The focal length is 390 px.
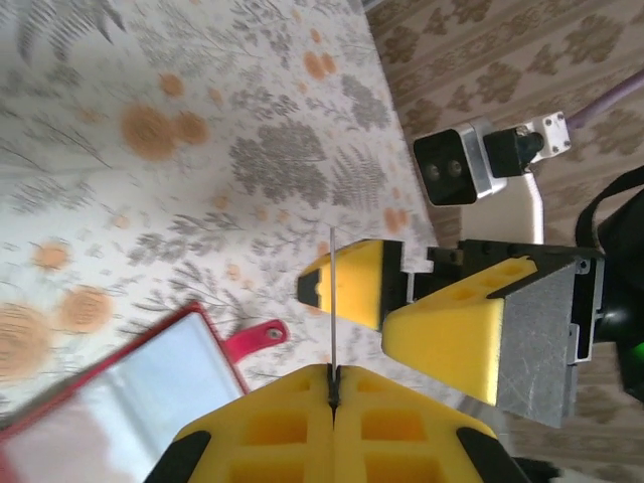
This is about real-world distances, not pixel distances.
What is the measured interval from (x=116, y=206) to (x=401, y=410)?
26.4 centimetres

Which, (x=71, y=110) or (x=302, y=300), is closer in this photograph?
(x=302, y=300)

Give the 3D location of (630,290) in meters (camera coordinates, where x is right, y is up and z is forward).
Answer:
(0.168, -0.027, 0.214)

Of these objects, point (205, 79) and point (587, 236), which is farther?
point (205, 79)

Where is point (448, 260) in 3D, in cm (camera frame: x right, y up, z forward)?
(7.3, -1.1, 23.4)

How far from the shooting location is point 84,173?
26.1 centimetres

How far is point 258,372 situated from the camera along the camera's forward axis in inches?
13.14

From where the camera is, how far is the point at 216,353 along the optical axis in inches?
11.73

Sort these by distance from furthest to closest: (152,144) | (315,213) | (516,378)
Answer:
(315,213)
(152,144)
(516,378)

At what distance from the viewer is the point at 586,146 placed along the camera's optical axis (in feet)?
1.916

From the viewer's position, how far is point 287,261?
39.2 centimetres

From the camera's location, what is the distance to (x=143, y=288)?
0.275m

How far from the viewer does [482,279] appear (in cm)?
14.4

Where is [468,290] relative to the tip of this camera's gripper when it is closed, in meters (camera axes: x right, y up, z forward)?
(0.049, 0.017, 0.044)

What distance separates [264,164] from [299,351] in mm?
189

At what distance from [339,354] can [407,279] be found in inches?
7.83

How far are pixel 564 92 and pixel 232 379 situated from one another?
618mm

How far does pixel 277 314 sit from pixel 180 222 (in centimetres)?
12.2

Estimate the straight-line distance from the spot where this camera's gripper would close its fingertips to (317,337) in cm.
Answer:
31.4

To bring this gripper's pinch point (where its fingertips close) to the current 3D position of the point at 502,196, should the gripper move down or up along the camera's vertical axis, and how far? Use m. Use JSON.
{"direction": "up", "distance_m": 0.058}

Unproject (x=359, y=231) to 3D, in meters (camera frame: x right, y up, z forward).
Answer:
(0.044, 0.013, 0.508)

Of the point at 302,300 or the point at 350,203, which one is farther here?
the point at 350,203

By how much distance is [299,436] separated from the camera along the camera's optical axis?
7.1cm

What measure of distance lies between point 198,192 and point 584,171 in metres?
0.569

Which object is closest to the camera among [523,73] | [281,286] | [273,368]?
[273,368]

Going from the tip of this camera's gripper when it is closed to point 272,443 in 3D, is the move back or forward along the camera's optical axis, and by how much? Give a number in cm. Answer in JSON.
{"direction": "back", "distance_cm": 2.0}

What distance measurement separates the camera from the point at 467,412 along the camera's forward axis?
0.613 meters
